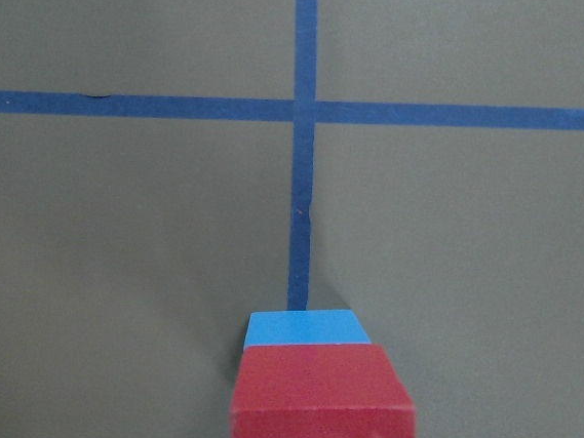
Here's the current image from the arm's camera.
Operator: quick q: the point at (332, 295) under 400 millimetres from the cam? Write 1 for yes and 0 for no.
Robot: 1
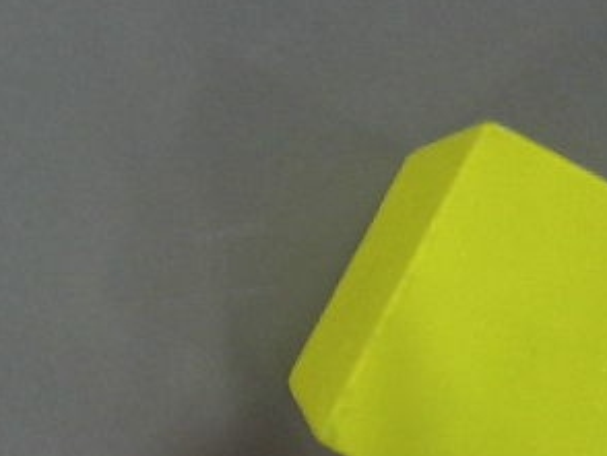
Operator: quick q: the point at (471, 180) under 60 millimetres from the cam? Write 1 for yes and 0 for no.
Robot: 0
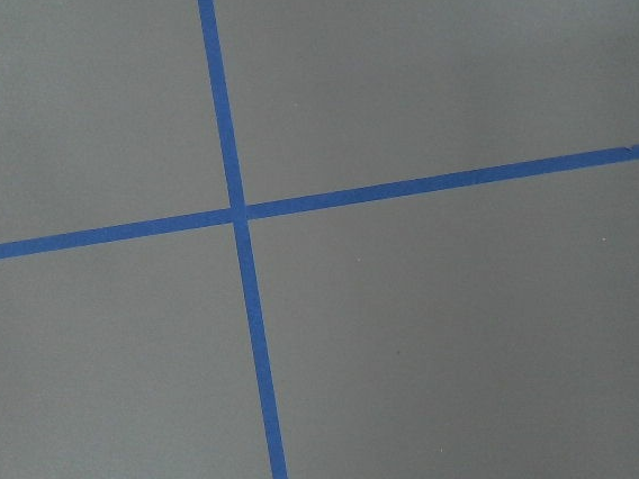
Operator: quick q: the point at (9, 211) under 200 millimetres from the cam? Write 1 for yes and 0 for no.
Robot: 0
